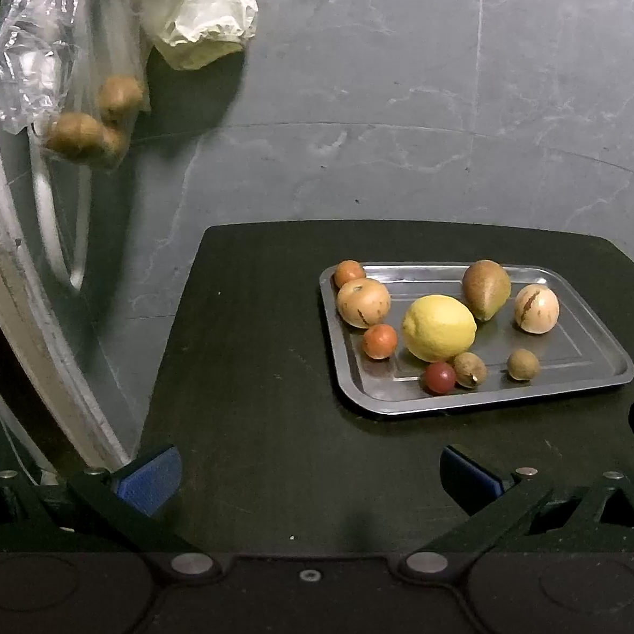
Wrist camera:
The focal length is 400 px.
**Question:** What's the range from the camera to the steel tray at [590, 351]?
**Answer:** approximately 335 millimeters

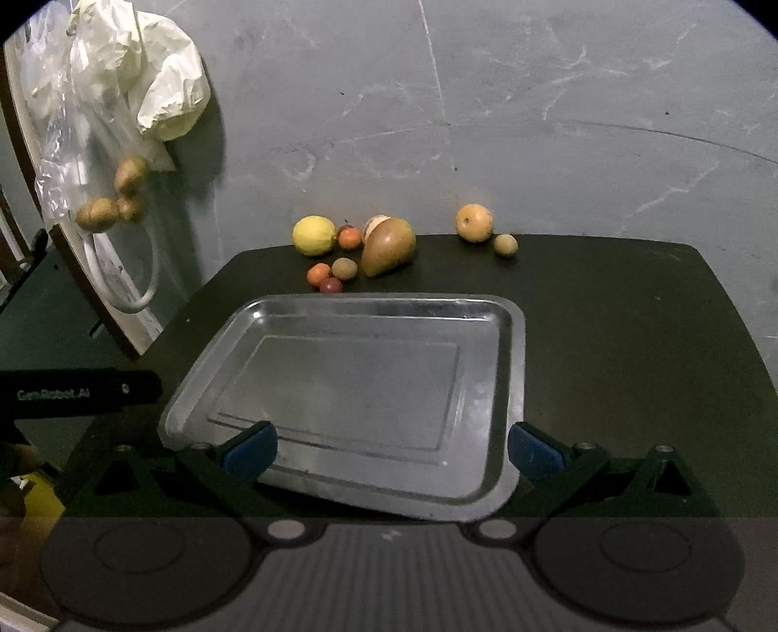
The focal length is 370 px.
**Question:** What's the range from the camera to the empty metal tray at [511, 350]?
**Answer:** approximately 262 millimeters

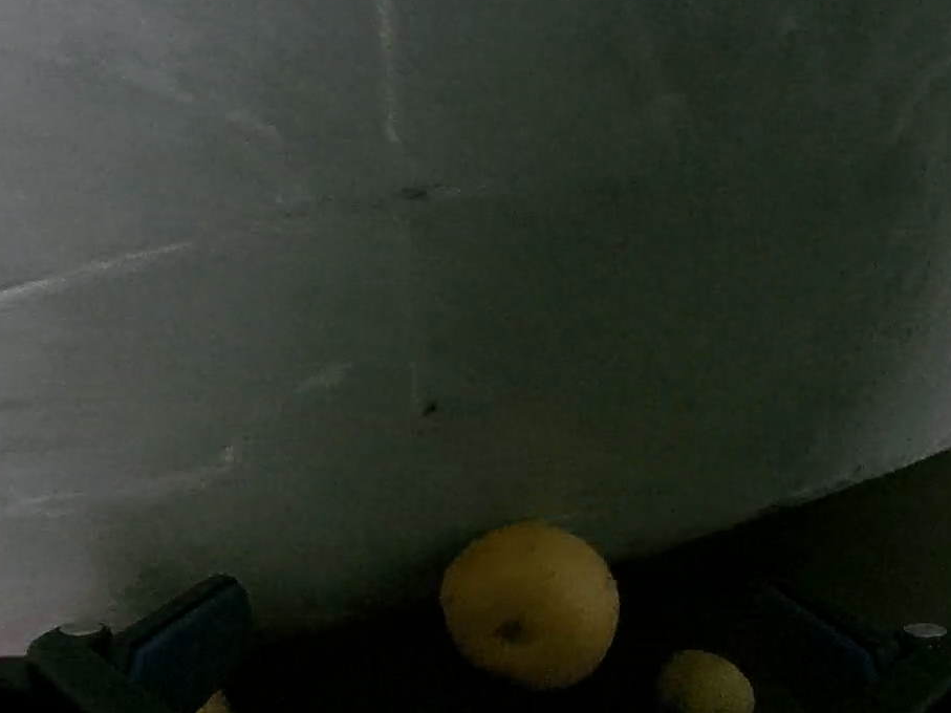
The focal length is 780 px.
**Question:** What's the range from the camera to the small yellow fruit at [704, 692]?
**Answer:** approximately 193 millimeters

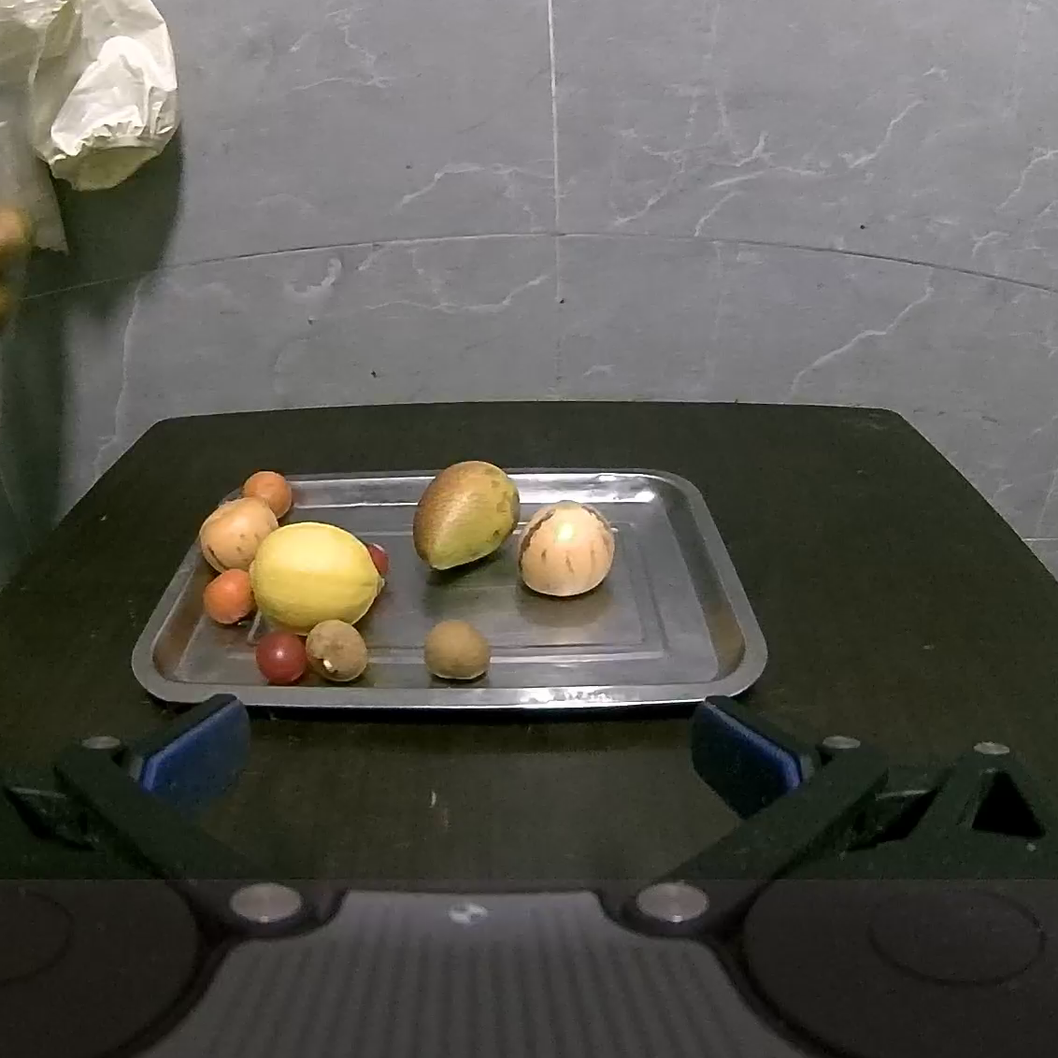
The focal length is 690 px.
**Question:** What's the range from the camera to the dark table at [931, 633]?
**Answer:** approximately 303 millimeters

